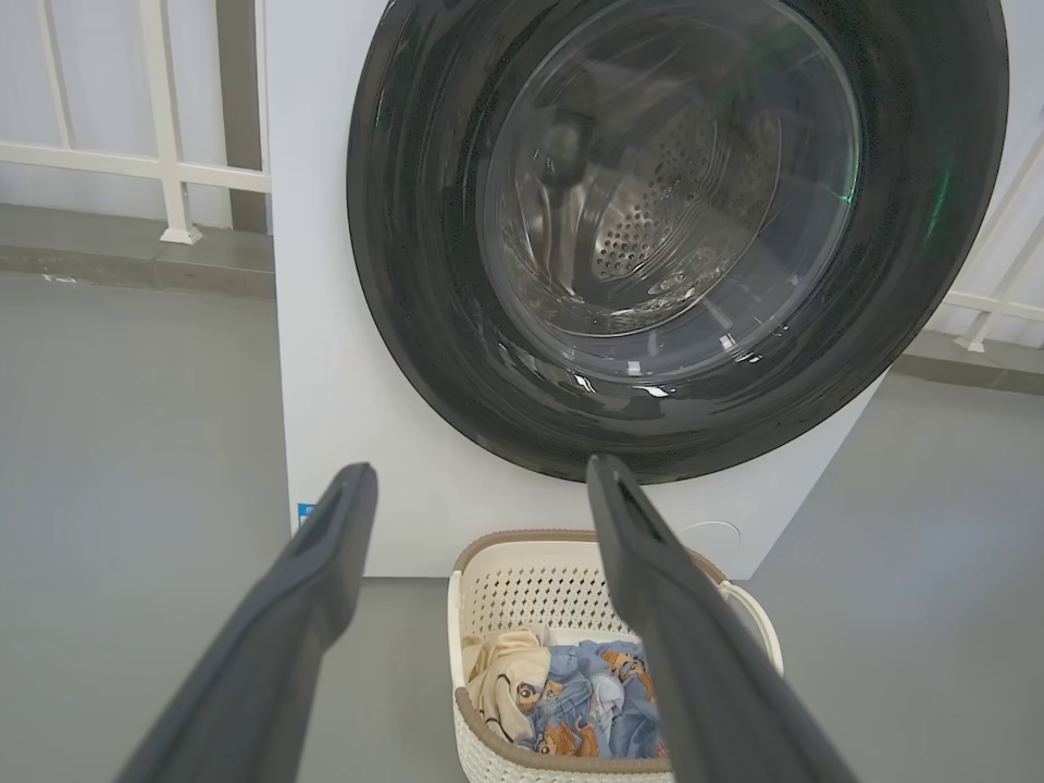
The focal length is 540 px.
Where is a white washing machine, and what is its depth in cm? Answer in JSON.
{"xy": [631, 199], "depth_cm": 44.6}
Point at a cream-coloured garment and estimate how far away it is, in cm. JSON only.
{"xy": [505, 656], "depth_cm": 49.5}
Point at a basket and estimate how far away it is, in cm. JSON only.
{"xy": [529, 572], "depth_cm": 56.1}
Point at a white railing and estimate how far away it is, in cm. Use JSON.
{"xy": [166, 166], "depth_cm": 105.9}
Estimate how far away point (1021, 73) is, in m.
0.39
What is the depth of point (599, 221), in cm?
45.4
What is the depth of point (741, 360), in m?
0.48
